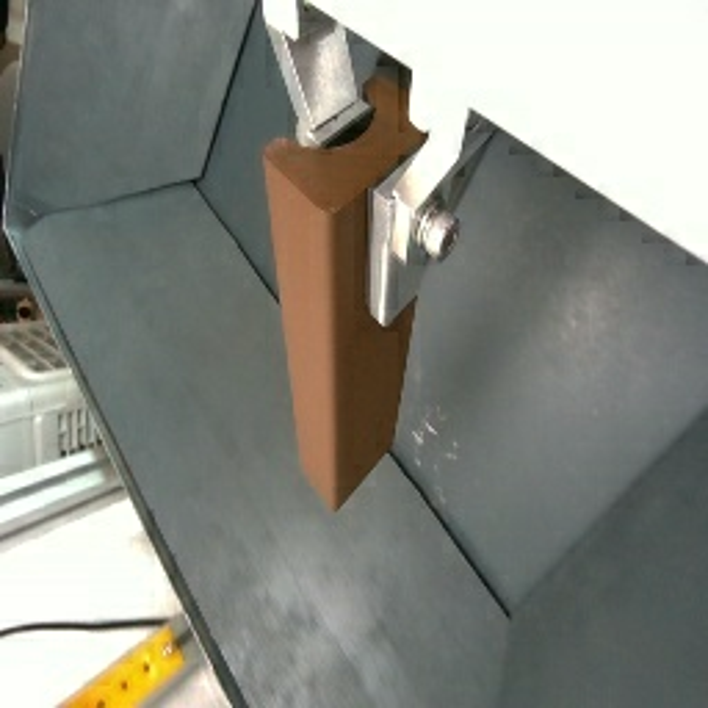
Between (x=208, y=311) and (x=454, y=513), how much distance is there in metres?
0.305

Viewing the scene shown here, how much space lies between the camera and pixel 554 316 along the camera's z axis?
330 mm

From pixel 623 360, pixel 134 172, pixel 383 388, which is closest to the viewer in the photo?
pixel 383 388

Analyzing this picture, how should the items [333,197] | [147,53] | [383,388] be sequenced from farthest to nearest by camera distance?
1. [147,53]
2. [383,388]
3. [333,197]

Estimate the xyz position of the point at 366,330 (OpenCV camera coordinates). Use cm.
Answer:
(0.7, -0.6, 15.5)

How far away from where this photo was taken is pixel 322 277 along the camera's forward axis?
0.129 m

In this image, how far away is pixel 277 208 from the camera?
5.28 inches

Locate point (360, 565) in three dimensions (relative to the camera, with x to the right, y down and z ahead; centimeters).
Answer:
(1.3, 14.1, 38.2)

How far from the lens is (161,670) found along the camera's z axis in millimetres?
390

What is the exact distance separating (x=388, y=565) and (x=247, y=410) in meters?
0.178

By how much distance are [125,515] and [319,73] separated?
1.606 feet

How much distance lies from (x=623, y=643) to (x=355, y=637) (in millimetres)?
197

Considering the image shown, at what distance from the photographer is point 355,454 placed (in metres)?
0.202

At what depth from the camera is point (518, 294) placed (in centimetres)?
34.3

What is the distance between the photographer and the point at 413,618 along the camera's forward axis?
36.6 centimetres

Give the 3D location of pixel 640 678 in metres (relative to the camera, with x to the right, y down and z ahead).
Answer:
(0.178, 0.148, 0.259)

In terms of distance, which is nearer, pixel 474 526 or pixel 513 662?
pixel 513 662

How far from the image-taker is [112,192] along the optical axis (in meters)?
0.541

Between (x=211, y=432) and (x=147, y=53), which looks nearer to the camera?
(x=211, y=432)

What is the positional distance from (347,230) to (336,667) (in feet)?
1.064

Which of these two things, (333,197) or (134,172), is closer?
(333,197)

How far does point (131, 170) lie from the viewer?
1.739 ft

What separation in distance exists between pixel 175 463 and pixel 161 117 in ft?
1.005
